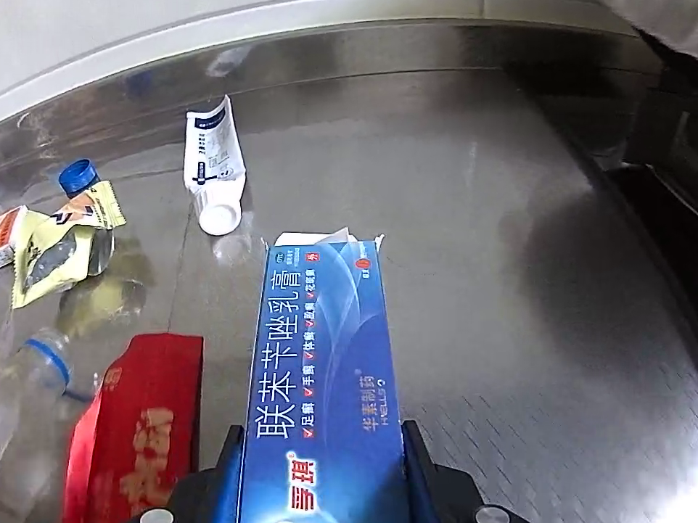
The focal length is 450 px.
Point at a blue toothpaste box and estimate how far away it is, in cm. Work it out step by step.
Pixel: (326, 426)
Opposite edges: (239, 446), (402, 439)
Apparent size = sqrt((402 - 239)^2 + (446 - 439)^2) = 163 px
Actual size: about 4.0 cm
Distance from the camera = focal length * actual size / apparent size = 450 * 4.0 / 163 = 11.0 cm
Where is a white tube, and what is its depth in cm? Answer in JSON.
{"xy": [213, 165], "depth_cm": 28.3}
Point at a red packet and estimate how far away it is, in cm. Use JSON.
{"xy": [133, 426], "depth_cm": 16.9}
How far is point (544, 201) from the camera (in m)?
0.240
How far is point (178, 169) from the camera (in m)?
0.303
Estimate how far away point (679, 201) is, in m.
0.224
